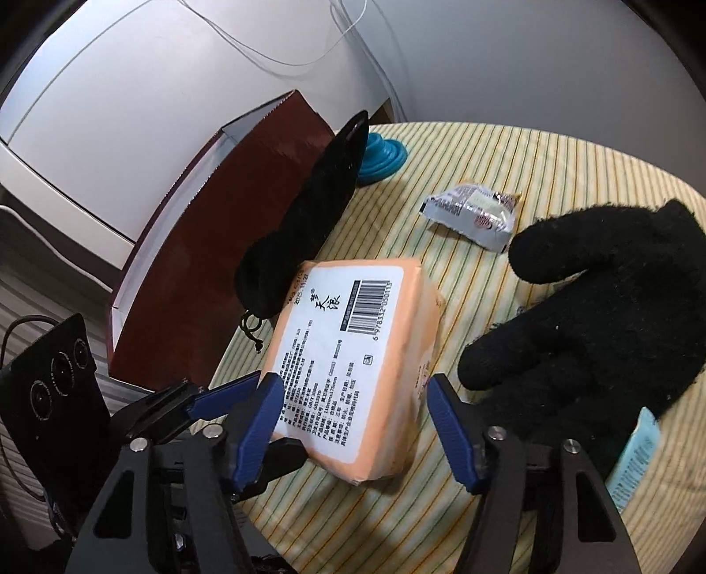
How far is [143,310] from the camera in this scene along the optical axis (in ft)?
0.51

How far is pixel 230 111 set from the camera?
0.30 meters

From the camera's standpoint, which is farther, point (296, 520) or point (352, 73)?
point (352, 73)

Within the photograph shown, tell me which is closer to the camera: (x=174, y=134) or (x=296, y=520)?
(x=296, y=520)

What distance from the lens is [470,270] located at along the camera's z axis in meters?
0.15

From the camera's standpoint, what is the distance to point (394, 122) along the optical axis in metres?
0.60

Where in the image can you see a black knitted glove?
[608,309]

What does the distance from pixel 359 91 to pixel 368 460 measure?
0.64m

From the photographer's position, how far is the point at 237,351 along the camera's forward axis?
21.7cm

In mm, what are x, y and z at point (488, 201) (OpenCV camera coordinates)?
(81, -61, 141)

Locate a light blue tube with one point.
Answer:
[636, 450]

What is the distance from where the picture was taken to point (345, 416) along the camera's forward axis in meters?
0.10

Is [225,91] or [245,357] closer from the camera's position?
[245,357]

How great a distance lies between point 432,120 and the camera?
1.793 feet

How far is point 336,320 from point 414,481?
9.3cm

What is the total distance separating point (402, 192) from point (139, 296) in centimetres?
21.7

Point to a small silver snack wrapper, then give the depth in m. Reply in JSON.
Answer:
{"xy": [477, 212], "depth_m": 0.142}

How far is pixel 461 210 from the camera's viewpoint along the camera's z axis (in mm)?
149

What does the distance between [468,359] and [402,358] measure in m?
0.03

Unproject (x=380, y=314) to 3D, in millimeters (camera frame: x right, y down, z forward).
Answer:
(11, 4, 115)
